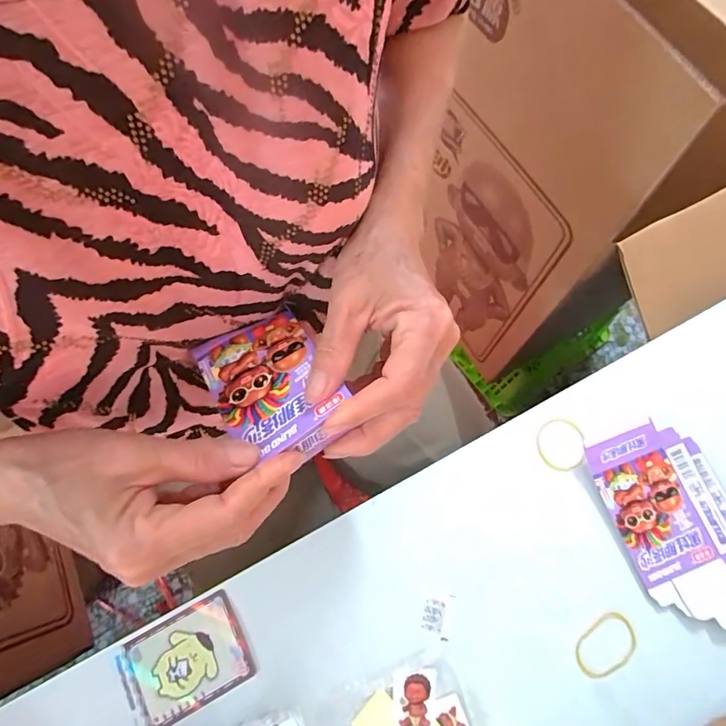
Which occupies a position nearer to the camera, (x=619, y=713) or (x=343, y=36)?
(x=343, y=36)

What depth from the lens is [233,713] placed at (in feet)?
1.07

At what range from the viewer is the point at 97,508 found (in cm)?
20.4

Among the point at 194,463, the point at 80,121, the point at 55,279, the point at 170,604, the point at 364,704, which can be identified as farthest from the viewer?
the point at 170,604

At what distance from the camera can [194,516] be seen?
211mm

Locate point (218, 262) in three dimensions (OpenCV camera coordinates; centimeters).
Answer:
(-7.3, -5.1, 23.9)

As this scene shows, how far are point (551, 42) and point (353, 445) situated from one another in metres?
0.48

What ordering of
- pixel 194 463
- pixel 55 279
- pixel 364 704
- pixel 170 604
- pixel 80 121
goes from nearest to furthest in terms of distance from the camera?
pixel 80 121 → pixel 55 279 → pixel 194 463 → pixel 364 704 → pixel 170 604

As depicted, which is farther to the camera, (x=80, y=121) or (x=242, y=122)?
(x=242, y=122)

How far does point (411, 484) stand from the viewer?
0.39 metres

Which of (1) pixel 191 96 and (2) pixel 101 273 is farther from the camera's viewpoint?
(2) pixel 101 273

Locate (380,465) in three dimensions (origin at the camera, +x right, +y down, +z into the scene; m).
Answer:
(0.020, 0.115, 0.527)

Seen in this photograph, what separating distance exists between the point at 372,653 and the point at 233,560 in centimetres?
20.5

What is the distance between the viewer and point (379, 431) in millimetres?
246

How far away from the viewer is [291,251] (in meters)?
0.24

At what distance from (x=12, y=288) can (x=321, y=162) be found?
0.450 ft

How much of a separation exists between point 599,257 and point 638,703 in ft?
1.29

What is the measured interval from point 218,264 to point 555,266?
0.46 m

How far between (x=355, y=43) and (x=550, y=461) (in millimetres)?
332

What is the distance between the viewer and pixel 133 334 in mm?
233

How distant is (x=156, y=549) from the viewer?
0.20 meters

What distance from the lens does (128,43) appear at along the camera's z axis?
0.16m

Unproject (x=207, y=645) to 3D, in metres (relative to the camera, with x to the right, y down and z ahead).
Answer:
(-0.113, 0.204, 0.342)
